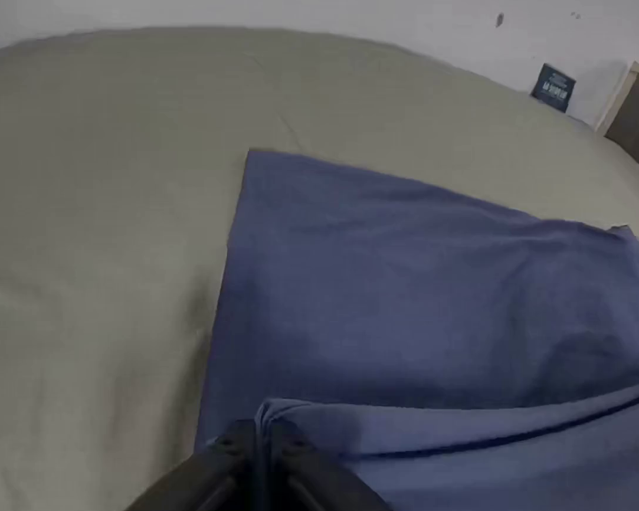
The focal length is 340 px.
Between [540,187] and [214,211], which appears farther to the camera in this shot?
[540,187]

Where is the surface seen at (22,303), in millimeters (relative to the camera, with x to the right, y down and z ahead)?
(-181, 26, 149)

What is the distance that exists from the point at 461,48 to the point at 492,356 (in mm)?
949

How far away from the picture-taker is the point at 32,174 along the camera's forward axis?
22.0 centimetres

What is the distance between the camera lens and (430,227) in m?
0.262

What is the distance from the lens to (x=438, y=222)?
26.8cm

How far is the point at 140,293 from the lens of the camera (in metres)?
0.174

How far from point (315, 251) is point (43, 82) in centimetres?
51.4

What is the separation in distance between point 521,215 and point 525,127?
38.2 cm

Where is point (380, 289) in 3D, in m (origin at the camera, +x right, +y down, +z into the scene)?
(0.040, 0.021, 0.215)

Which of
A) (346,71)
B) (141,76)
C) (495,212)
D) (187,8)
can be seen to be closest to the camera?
(495,212)

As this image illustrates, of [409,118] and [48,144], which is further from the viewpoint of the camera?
[409,118]

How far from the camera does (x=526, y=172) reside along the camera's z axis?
405mm

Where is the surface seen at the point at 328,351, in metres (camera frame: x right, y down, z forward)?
(0.006, 0.053, 0.179)

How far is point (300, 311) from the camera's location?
0.192 meters

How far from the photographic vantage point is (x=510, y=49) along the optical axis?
2.634 ft

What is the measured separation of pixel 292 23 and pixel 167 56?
0.430 meters

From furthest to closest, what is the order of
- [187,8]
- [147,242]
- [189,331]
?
[187,8] → [147,242] → [189,331]

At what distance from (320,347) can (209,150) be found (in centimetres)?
19.8

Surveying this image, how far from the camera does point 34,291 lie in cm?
15.6

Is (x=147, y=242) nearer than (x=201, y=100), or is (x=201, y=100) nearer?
(x=147, y=242)

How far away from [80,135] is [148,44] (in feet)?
1.243

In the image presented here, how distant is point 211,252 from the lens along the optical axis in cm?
20.4
